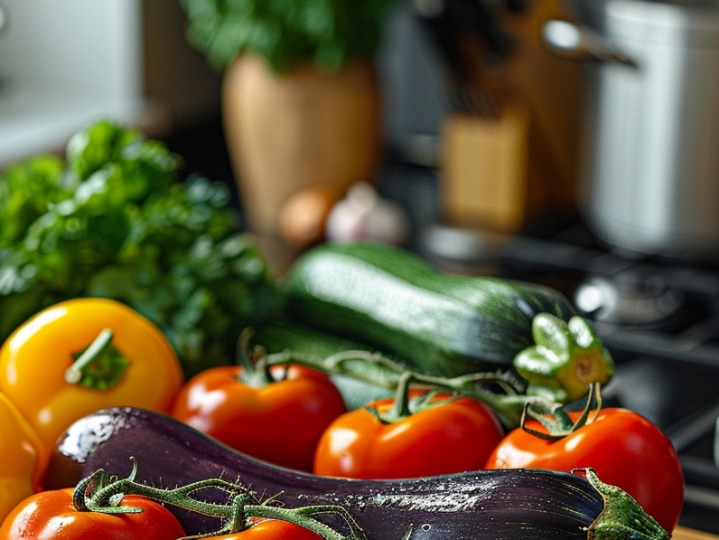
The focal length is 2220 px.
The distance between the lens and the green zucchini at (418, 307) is 107.2 cm.
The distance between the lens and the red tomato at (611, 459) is 85.2 cm.
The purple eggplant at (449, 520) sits 83.1 cm from the camera.
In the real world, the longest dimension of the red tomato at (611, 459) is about 7.0 cm.
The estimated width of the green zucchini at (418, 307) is 4.9 cm.
